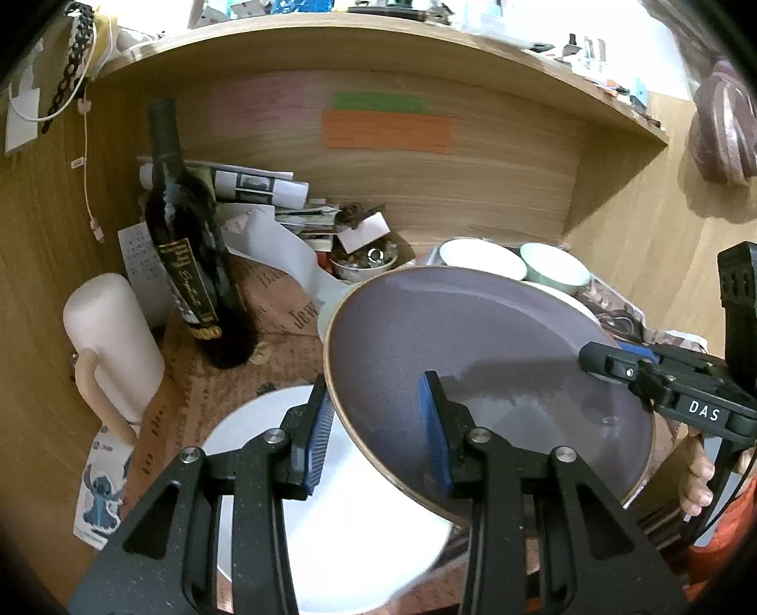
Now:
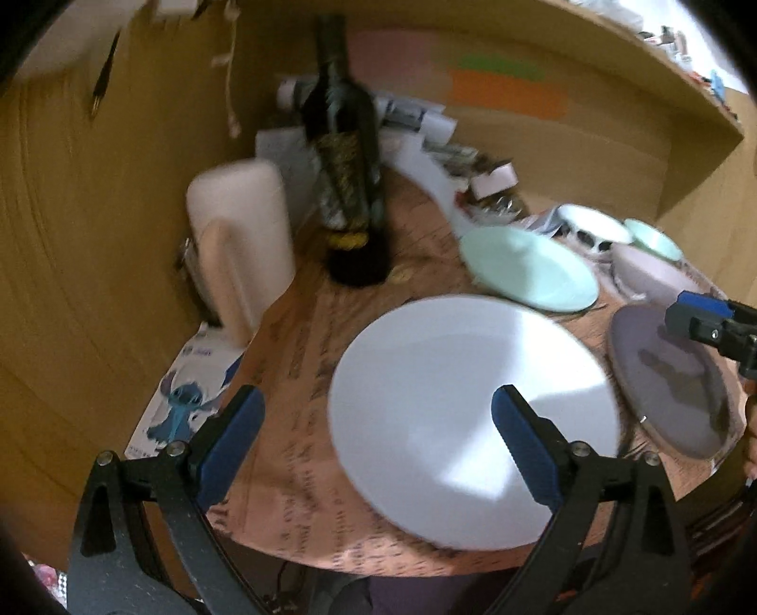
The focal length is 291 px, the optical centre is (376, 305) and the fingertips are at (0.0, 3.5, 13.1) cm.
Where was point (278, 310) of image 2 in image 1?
[156, 406]
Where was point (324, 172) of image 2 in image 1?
[170, 276]
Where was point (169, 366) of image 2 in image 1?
[86, 461]
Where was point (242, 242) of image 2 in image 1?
[110, 362]
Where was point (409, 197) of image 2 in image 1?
[264, 274]
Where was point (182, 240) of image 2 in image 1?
[70, 354]
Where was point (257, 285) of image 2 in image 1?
[131, 394]
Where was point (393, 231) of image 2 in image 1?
[250, 310]
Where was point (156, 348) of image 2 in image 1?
[72, 448]
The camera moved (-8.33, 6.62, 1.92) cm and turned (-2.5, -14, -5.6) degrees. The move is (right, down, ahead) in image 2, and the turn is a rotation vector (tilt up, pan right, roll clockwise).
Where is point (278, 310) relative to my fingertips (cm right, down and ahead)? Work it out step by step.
Same point in image 1: (156, 406)
Lens distortion: too large to triangulate
Depth by eye: about 24.2 cm
Right of the camera: about -8.5 cm
Down from the camera: about 0.5 cm
From the fingertips = (right, down, depth) - fingertips = (-8.5, 0.5, 24.2) - (0.0, 3.5, 13.1) = (-8.5, -3.0, 11.1) cm
Between the fingers? no
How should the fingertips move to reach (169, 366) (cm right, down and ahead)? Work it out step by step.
Same point in image 1: (86, 461)
Lens distortion: too large to triangulate
Depth by eye: about 18.7 cm
Right of the camera: about -16.8 cm
Down from the camera: about 5.0 cm
From the fingertips = (right, down, depth) - fingertips = (-16.8, 5.0, 18.7) - (0.0, 3.5, 13.1) = (-16.8, 1.5, 5.6) cm
Between the fingers? no
